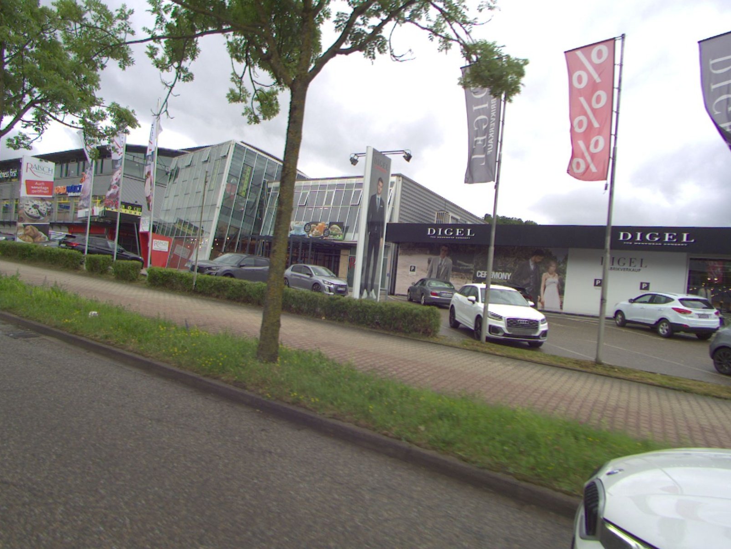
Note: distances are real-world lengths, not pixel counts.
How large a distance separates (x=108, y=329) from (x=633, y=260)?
22.7 m

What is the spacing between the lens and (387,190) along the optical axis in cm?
1480

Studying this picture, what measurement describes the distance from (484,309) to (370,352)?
3582mm

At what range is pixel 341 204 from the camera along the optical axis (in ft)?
109

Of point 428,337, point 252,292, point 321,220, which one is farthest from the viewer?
point 321,220

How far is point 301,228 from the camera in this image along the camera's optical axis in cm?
3426

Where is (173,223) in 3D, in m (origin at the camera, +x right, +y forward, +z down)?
(-17.28, 40.56, -4.39)

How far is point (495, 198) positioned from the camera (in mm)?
11038

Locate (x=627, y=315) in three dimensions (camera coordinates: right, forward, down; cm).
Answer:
(1146, 1987, 172)

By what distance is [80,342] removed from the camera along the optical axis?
7166 mm

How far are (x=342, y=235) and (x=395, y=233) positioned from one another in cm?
592

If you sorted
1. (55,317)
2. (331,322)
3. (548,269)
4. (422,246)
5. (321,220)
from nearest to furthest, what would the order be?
1. (55,317)
2. (331,322)
3. (548,269)
4. (422,246)
5. (321,220)

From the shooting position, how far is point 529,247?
24.7 m

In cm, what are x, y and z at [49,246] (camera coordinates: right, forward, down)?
(-1590, 2251, -133)

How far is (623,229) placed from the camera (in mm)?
21051

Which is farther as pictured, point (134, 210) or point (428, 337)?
point (134, 210)

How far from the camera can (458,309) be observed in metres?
14.4

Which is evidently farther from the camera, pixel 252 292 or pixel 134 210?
pixel 134 210

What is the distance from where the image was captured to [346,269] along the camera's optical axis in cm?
3319

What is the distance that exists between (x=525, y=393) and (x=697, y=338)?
50.0 feet

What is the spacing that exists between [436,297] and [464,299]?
8022 mm

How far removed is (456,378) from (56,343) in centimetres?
662

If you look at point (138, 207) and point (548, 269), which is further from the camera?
point (138, 207)
